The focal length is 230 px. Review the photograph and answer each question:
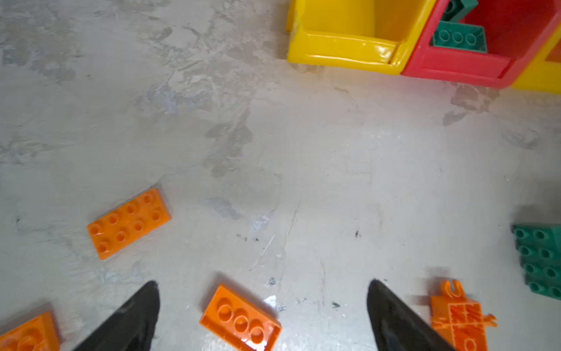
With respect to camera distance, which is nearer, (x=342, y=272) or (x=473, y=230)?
(x=342, y=272)

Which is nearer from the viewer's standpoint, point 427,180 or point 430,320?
point 430,320

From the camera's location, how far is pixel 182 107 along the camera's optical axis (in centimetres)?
22.5

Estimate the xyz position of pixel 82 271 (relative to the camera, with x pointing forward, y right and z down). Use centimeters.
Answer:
(19.1, -17.6, 7.9)

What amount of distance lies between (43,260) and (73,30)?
21.9cm

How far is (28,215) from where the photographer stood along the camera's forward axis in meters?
0.189

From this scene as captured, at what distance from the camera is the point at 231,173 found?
0.736 ft

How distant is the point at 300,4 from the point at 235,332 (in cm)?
27.0

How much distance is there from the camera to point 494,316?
0.822 feet

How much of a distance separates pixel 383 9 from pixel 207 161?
0.253m

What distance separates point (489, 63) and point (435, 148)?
0.297 ft

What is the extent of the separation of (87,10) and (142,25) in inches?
2.42

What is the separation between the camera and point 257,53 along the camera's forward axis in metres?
0.246

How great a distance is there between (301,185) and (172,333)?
169 millimetres

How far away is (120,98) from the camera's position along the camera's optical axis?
21.5 cm

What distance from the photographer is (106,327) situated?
0.220ft

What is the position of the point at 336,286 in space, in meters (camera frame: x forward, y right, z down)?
(0.227, 0.051, 0.099)

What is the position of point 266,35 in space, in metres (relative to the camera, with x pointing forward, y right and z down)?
(0.251, -0.017, -0.151)

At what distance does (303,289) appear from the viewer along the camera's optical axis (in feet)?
0.728

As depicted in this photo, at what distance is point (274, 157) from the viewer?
234mm
